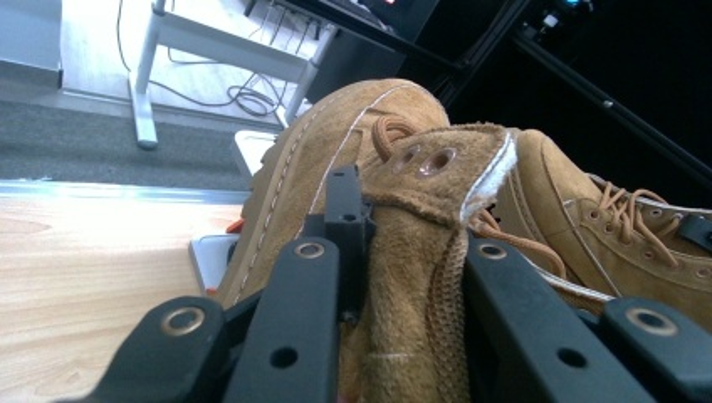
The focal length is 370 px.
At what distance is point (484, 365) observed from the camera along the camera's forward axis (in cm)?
7.0

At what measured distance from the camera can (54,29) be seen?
125.9cm

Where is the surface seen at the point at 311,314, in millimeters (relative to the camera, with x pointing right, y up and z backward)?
(-7, -19, -59)

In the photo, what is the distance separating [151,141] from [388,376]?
5.089ft

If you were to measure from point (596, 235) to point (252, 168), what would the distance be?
0.33 metres

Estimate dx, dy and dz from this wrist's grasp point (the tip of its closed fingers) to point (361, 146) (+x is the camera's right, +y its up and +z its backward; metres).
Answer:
(-0.002, 0.017, -0.035)

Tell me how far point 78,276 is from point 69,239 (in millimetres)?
48

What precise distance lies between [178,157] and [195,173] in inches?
4.08

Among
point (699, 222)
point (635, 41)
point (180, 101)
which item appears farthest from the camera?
point (180, 101)

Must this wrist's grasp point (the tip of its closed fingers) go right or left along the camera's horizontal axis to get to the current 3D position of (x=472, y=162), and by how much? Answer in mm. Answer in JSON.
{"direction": "right", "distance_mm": 24}

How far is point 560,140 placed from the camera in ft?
4.34

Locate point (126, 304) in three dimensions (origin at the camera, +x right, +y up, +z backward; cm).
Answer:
(-22.6, -10.2, -35.8)

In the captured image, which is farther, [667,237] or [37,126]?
[37,126]

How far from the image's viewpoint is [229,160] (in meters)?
1.60

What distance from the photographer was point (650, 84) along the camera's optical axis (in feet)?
3.69

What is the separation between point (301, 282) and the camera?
67 mm

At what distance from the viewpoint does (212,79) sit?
2.00m

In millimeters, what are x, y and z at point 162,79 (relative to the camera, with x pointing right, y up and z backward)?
(-943, 593, -1763)

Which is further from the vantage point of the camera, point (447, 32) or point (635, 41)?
point (447, 32)

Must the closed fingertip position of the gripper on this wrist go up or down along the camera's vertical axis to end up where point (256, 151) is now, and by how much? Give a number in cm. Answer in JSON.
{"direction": "up", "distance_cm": 4.3}

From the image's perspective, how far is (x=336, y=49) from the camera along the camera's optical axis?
6.012 feet

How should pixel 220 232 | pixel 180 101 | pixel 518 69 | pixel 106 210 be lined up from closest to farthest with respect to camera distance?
pixel 106 210, pixel 220 232, pixel 518 69, pixel 180 101

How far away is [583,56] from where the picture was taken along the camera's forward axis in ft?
4.09

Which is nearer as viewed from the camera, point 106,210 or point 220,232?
point 106,210

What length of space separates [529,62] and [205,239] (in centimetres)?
136.3

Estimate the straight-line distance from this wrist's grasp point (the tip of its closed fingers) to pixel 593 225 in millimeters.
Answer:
324

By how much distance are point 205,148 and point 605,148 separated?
153.3cm
